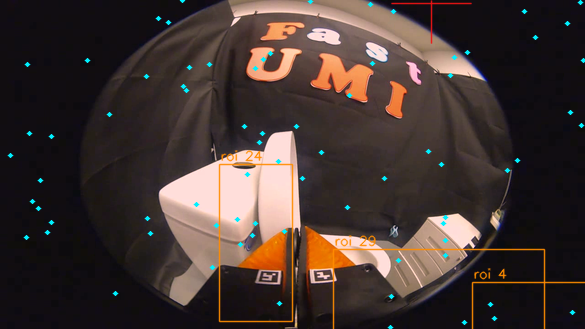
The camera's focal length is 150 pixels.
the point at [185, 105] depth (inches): 27
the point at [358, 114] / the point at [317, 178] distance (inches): 25
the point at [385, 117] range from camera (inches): 36
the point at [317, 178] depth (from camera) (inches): 44
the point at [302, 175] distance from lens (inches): 44
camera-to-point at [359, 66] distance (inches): 30
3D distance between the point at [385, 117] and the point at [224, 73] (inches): 52
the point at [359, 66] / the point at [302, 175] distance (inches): 42
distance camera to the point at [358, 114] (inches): 36
